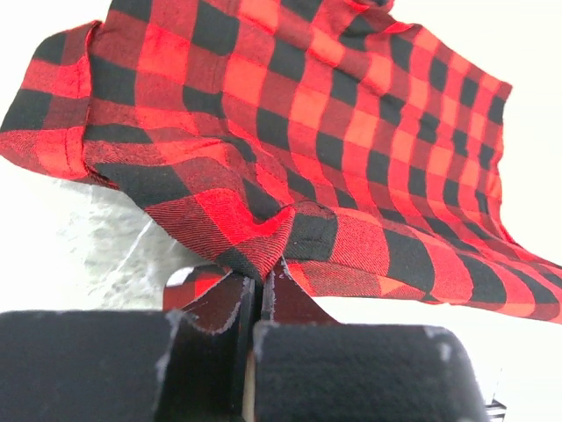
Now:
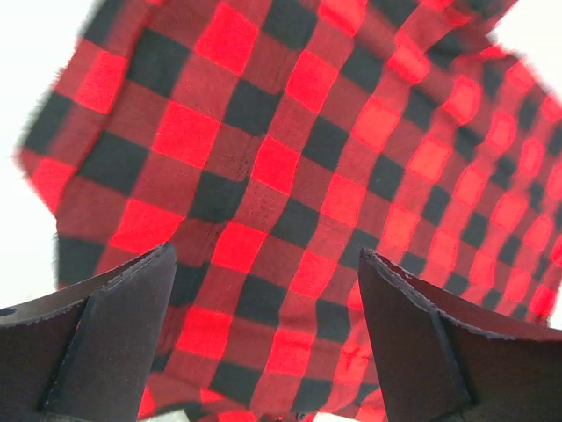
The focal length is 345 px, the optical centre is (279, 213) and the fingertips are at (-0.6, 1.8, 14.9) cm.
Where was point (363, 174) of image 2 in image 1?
[311, 150]
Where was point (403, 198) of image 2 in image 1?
[349, 165]
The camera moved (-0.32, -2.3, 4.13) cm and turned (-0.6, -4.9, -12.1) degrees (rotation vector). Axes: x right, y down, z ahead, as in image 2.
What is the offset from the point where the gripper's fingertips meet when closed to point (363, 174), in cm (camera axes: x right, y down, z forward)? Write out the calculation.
Same point in image 1: (311, 150)
Lens distortion: small
Corrected for the turn = (311, 150) rotated by (0.6, 4.9, 12.1) degrees = (354, 157)
Shift in y = 157 - 174 = -17 px
Pixels from centre = 157 - 213 = -56 px
Depth = (focal length * move down - pixels from centre * move ahead) / shift = (345 * (-2.3) - (-56) * 4.13) / (-17) = (-793.5 - (-231.28)) / (-17) = -562.22 / (-17) = 33.1 cm
Right of the camera = (x - centre x) * depth / focal length = (363 - 279) * 33.1 / 345 = 8.1 cm
Down from the camera = (y - centre y) * depth / focal length = (174 - 213) * 33.1 / 345 = -3.7 cm
Offset = (right, down, depth) - fingertips = (8.1, -3.7, 33.1) - (-0.6, 1.8, 14.9) = (8.7, -5.5, 18.2) cm
Between the fingers? no
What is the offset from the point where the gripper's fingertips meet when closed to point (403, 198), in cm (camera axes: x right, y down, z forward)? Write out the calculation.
Same point in image 1: (349, 165)
Lens distortion: small
Corrected for the turn = (349, 165) rotated by (0.6, 4.9, 12.1) degrees = (389, 179)
Shift in y = 179 - 198 = -19 px
Pixels from centre = 179 - 213 = -34 px
Depth = (focal length * move down - pixels from centre * move ahead) / shift = (345 * (-2.3) - (-34) * 4.13) / (-19) = (-793.5 - (-140.42)) / (-19) = -653.08 / (-19) = 34.4 cm
Right of the camera = (x - centre x) * depth / focal length = (403 - 279) * 34.4 / 345 = 12.4 cm
Down from the camera = (y - centre y) * depth / focal length = (198 - 213) * 34.4 / 345 = -1.5 cm
Offset = (right, down, depth) - fingertips = (12.4, -1.5, 34.4) - (-0.6, 1.8, 14.9) = (13.0, -3.3, 19.5) cm
Between the fingers? no
